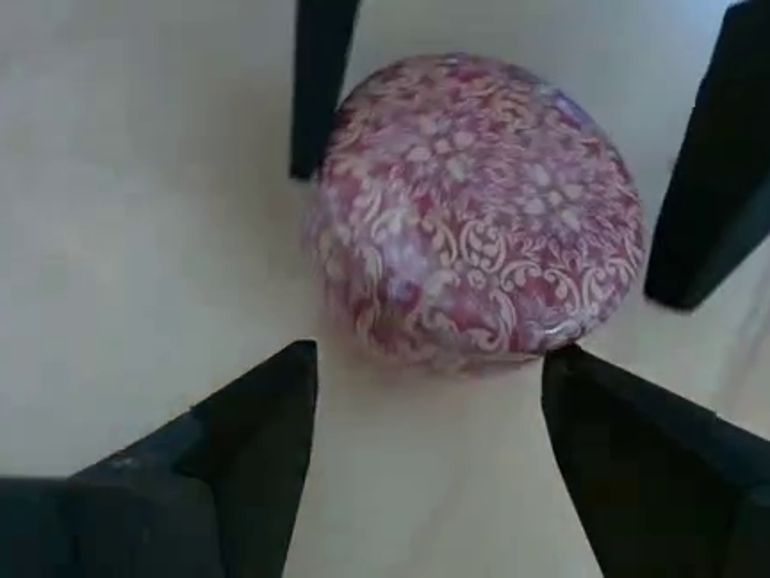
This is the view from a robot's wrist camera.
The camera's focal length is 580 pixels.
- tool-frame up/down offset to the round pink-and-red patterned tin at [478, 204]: 31 mm up
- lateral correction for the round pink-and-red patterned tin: Right
